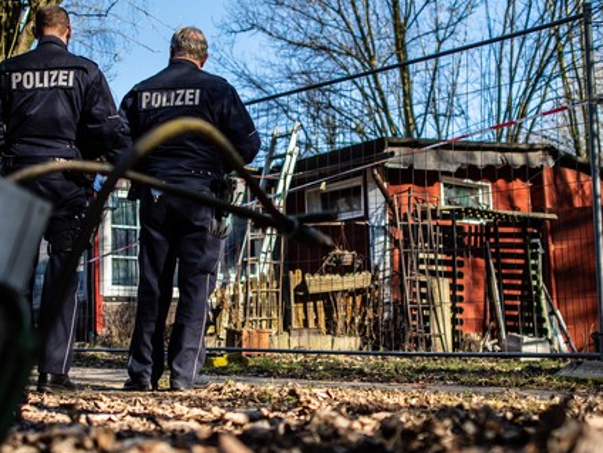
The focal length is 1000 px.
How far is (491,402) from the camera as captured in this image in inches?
213

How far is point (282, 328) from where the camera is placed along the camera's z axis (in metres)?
13.2

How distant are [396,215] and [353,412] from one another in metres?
8.18

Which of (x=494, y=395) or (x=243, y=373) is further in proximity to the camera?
(x=243, y=373)

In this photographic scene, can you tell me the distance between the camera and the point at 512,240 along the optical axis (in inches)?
594

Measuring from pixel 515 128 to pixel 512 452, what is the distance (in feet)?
25.8

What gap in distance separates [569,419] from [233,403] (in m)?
1.99

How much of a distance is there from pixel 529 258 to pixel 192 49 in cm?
957

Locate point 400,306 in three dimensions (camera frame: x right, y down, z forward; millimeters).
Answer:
(1193, 968, 12380)

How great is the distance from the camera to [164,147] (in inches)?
247

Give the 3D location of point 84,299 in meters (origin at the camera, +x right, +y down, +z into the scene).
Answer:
(-3.92, 1.32, 18.07)

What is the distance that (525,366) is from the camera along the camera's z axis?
9.41m

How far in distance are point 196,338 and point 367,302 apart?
21.4 ft

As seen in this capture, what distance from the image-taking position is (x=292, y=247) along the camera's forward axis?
545 inches

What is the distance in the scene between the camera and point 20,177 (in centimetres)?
292

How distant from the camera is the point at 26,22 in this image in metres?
11.2

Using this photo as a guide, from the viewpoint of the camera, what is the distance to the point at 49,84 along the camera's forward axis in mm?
5927

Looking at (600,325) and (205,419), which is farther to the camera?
(600,325)

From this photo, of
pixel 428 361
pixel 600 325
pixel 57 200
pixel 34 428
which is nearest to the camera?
pixel 34 428

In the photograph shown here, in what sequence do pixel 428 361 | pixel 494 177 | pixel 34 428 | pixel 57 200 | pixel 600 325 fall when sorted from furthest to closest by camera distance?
pixel 494 177 → pixel 428 361 → pixel 600 325 → pixel 57 200 → pixel 34 428

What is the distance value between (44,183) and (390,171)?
6651 millimetres

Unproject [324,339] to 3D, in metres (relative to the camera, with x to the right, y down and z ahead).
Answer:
(0.28, 1.39, 12.53)

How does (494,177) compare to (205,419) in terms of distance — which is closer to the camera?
(205,419)
